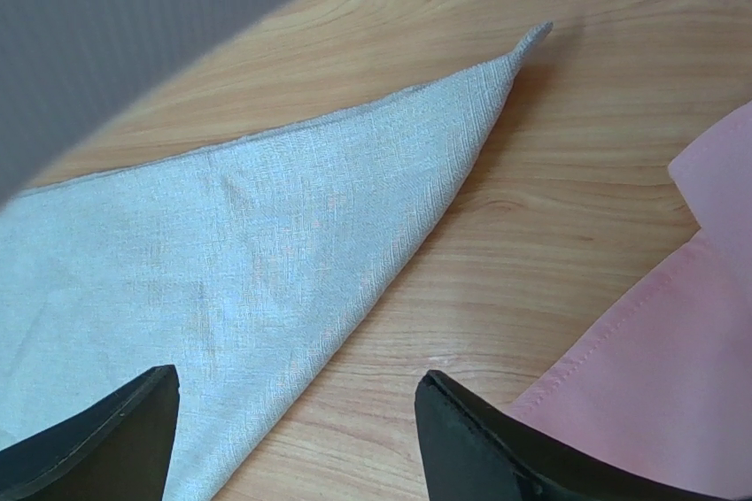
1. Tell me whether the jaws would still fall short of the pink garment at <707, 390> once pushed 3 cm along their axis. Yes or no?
no
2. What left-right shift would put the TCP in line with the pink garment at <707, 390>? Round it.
right 13 cm
